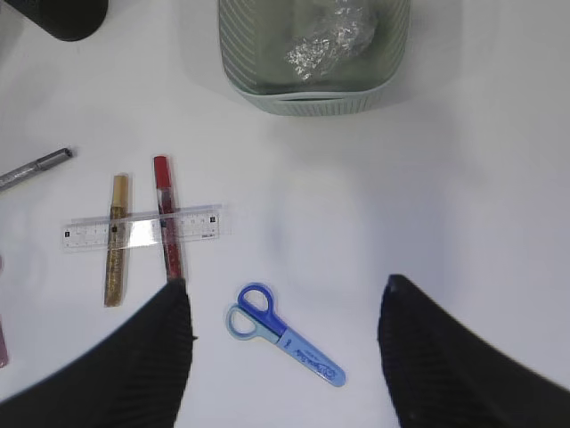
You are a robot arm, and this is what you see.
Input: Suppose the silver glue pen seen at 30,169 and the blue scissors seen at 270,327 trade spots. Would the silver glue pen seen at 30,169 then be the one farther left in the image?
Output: no
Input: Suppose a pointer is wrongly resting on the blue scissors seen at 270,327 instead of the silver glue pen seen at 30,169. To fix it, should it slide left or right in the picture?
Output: left
